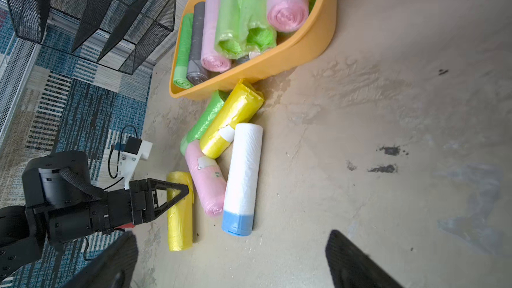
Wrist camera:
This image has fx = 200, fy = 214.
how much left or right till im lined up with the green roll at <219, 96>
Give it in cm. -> left 2.3
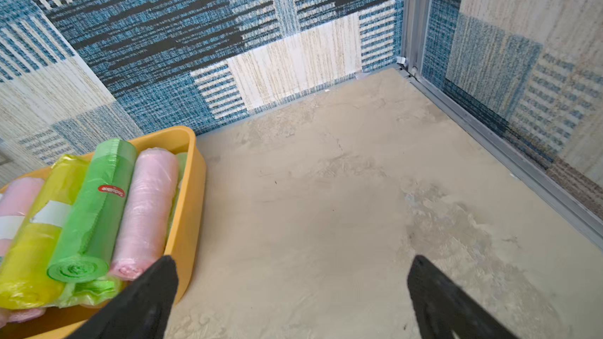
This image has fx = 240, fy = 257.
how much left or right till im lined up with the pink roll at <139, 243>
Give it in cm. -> left 15.2
